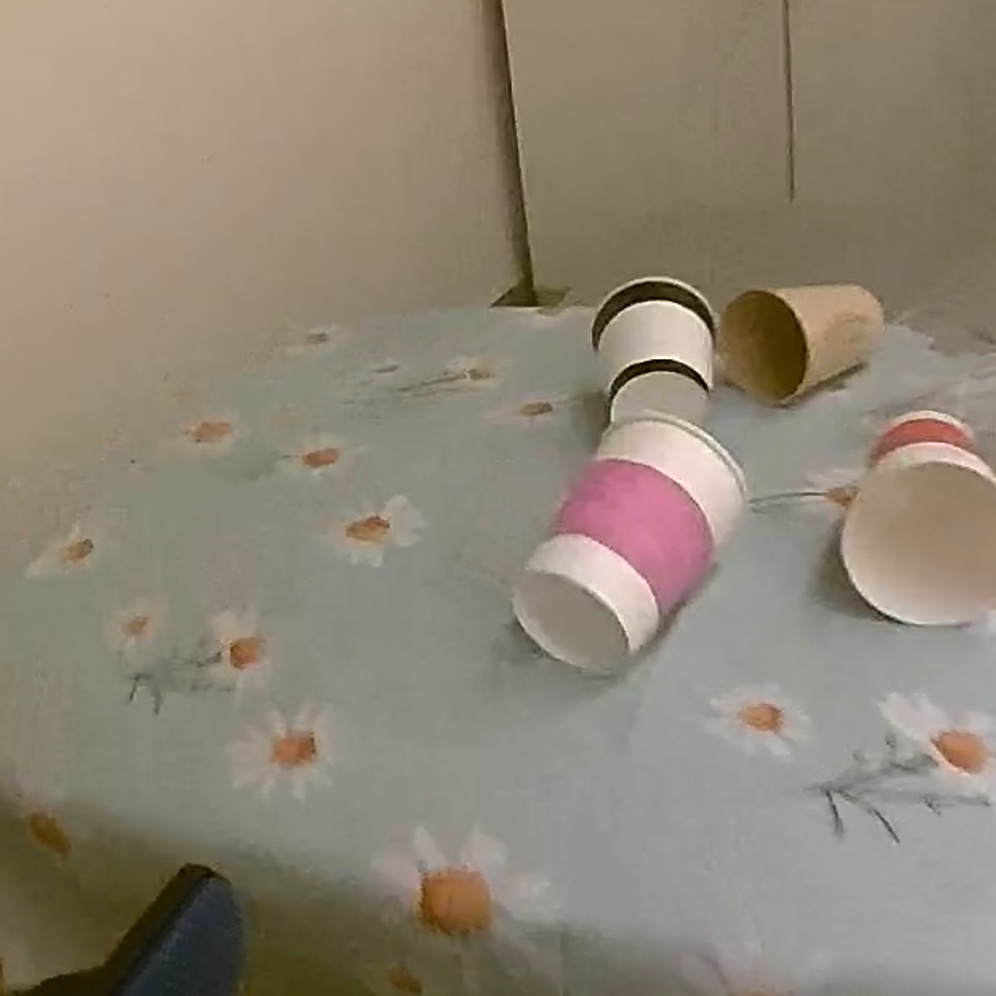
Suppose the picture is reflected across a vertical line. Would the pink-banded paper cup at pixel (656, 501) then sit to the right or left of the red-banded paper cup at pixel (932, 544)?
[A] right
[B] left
A
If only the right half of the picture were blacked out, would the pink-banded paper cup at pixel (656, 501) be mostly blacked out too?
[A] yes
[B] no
A
